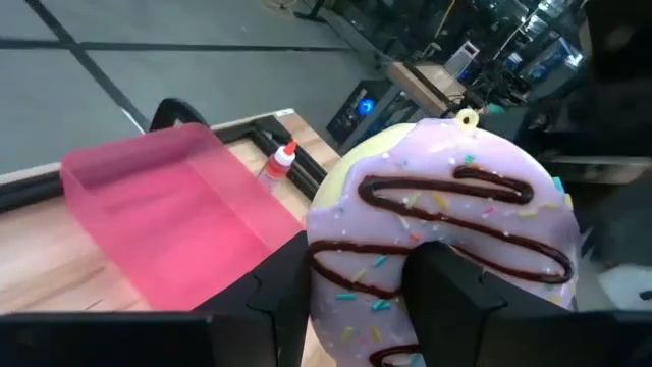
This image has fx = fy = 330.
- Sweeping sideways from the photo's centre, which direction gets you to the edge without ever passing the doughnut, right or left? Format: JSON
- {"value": "left"}
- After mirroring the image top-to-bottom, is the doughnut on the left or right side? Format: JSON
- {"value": "right"}
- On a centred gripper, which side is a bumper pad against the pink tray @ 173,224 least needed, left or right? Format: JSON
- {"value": "right"}
